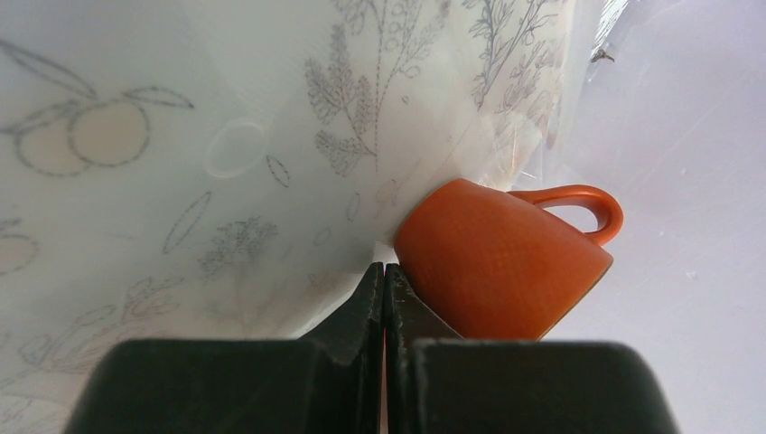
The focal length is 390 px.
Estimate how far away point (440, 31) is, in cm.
7.9
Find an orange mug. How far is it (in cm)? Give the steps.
Position in the image: (501, 266)
Edge pixels: (398, 255), (609, 266)
Apparent size = sqrt((609 - 398)^2 + (266 - 255)^2) = 211 px
True size ≈ 6.6 cm
Distance = focal length * true size / apparent size = 390 * 6.6 / 211 = 12.2 cm
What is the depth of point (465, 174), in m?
0.152
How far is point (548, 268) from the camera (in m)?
0.107
